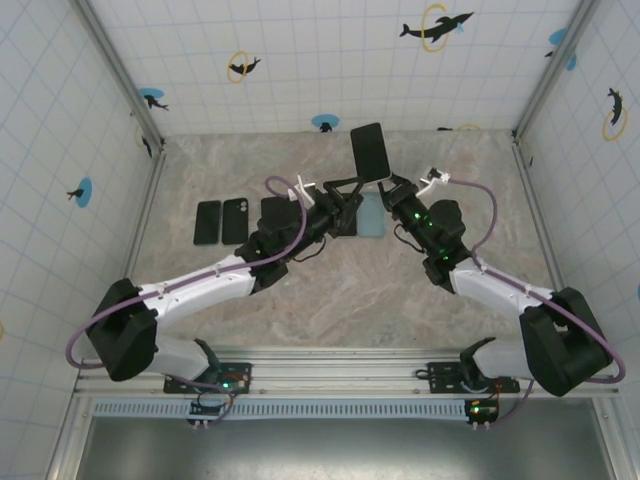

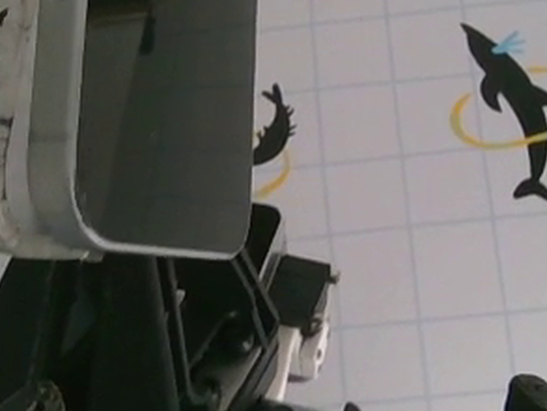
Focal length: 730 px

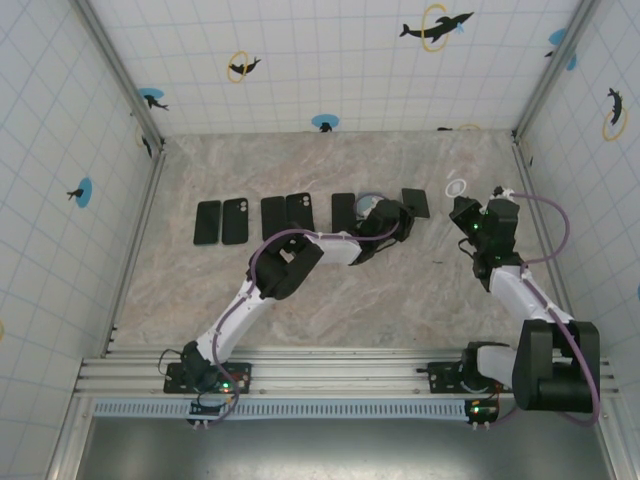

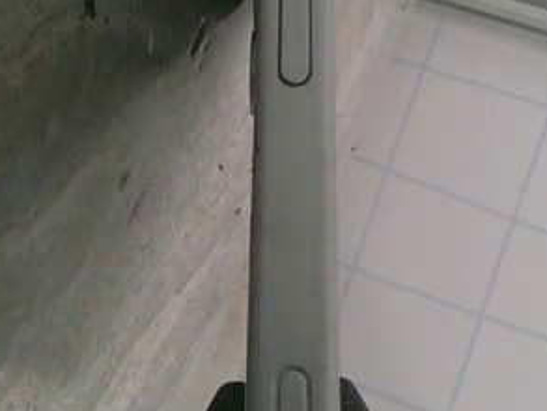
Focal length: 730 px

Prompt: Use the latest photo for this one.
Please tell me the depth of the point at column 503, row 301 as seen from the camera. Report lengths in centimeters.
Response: 49.4 centimeters

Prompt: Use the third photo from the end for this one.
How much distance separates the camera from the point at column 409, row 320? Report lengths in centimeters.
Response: 66.4 centimeters

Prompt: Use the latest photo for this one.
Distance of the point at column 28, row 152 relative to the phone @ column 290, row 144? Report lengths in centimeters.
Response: 3.5 centimeters

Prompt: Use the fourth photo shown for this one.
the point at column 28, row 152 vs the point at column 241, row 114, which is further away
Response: the point at column 241, row 114

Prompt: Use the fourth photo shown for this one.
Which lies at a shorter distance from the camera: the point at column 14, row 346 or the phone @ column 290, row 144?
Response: the phone @ column 290, row 144

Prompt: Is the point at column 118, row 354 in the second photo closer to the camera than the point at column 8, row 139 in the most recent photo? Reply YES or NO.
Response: NO

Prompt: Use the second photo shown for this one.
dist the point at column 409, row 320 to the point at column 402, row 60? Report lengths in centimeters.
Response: 24.8 centimeters

